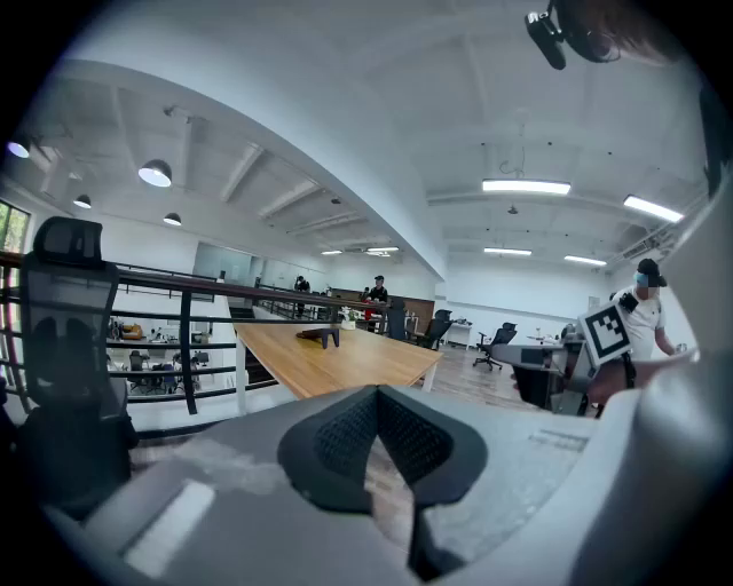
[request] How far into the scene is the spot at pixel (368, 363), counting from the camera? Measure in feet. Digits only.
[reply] 2.5
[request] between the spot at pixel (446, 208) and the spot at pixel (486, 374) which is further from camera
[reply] spot at pixel (446, 208)
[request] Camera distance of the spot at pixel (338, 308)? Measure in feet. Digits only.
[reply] 5.7
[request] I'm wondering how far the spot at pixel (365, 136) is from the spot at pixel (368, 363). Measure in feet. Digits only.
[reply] 7.8
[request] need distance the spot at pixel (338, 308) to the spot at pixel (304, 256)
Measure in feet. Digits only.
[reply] 18.9
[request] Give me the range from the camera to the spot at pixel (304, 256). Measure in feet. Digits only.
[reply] 21.9
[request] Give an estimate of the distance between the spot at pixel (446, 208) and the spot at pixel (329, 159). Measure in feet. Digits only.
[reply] 10.4
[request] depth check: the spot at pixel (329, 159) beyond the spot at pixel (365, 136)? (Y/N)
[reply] N.
